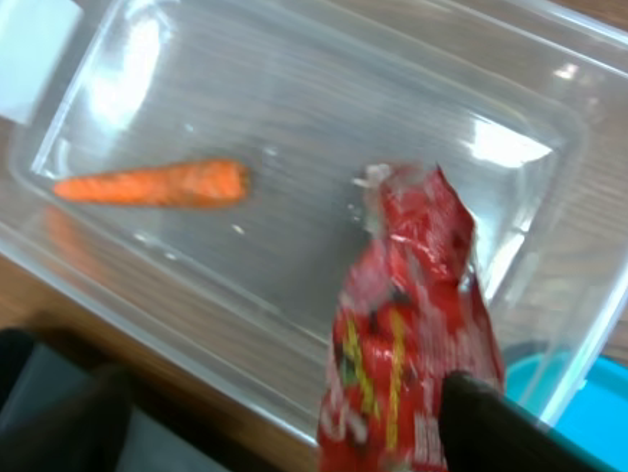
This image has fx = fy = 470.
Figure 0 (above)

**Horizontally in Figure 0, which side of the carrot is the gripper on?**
right

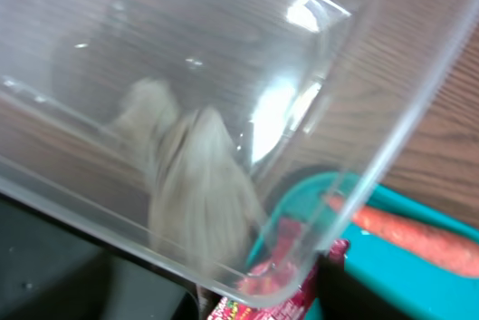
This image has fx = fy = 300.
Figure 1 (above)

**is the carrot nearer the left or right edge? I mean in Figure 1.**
right

